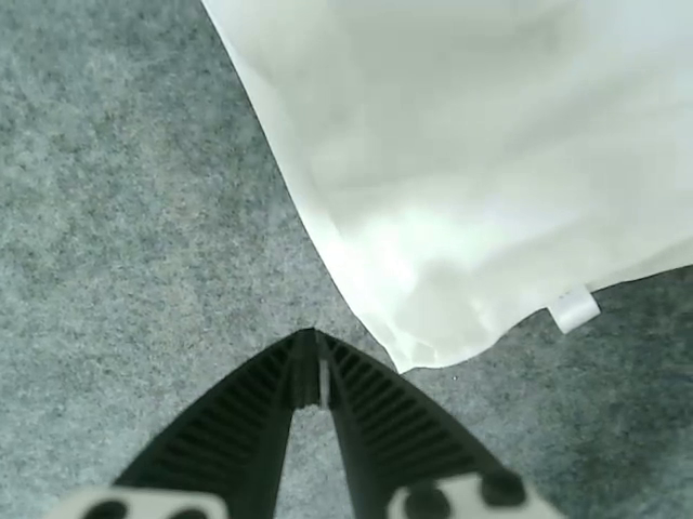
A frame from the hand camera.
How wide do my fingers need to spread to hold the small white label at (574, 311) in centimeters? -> 1.5 centimeters.
